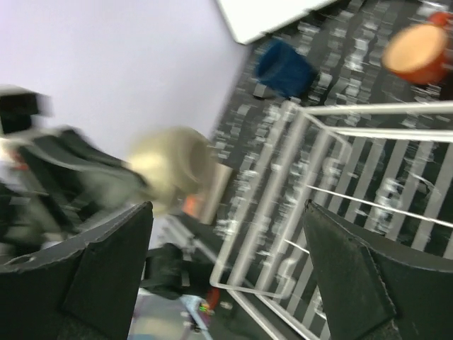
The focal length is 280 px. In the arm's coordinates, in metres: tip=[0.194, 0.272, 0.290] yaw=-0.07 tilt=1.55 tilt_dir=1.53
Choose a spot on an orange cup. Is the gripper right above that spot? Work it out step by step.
Orange cup: at (414, 56)
Spot straight below the gripper: (435, 291)
Gap right in the image ≈ 0.104 m (measured in the arm's xy plane; from this camera angle, the point appears left of the landing spot)
Gap up in the image ≈ 0.238 m
Image right, in the arm's axes = (cos(yaw), sin(yaw)) = (cos(-0.07), sin(-0.07)) = (0.998, -0.070)
Image up, in the arm's axes = (-sin(yaw), cos(yaw)) = (0.070, 0.998)
Move = gap right × image right + gap up × image up = 0.104 × (0.998, -0.070) + 0.238 × (0.070, 0.998) = (0.120, 0.230) m
Goal = tip + move = (0.194, 0.272) + (0.120, 0.230) = (0.314, 0.502) m
Distance to move = √(0.120² + 0.230²) = 0.259 m
Lined up (within 0.02 m)? 0.259 ≥ 0.02, so no
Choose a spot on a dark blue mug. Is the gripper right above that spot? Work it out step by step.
Dark blue mug: at (282, 70)
Spot straight below the gripper: (435, 291)
Gap right in the image ≈ -0.061 m
Gap up in the image ≈ 0.384 m
Image right, in the arm's axes = (cos(yaw), sin(yaw)) = (cos(-0.07), sin(-0.07)) = (0.998, -0.070)
Image up, in the arm's axes = (-sin(yaw), cos(yaw)) = (0.070, 0.998)
Move = gap right × image right + gap up × image up = -0.061 × (0.998, -0.070) + 0.384 × (0.070, 0.998) = (-0.034, 0.388) m
Goal = tip + move = (0.194, 0.272) + (-0.034, 0.388) = (0.160, 0.660) m
Distance to move = √((-0.034)² + 0.388²) = 0.389 m
Lined up (within 0.02 m)? 0.389 ≥ 0.02, so no
